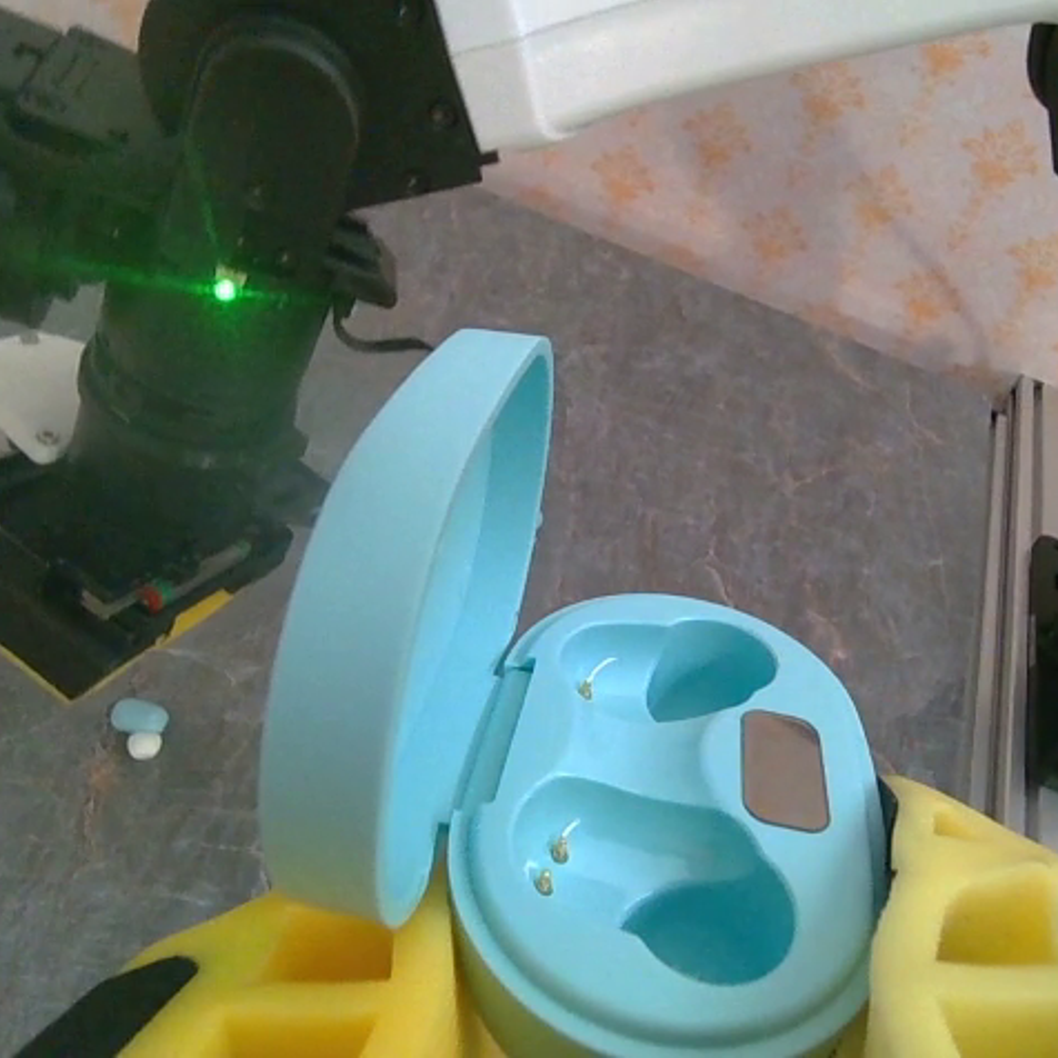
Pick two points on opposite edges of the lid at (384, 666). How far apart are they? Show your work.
Real size ≈ 4.8 cm
Opposite edges: (306, 901), (496, 334)
Apparent size = √((496 - 306)² + (901 - 334)²) = 598 px
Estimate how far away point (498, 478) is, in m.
0.098
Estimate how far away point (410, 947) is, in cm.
6.4
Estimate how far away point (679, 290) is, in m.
0.719
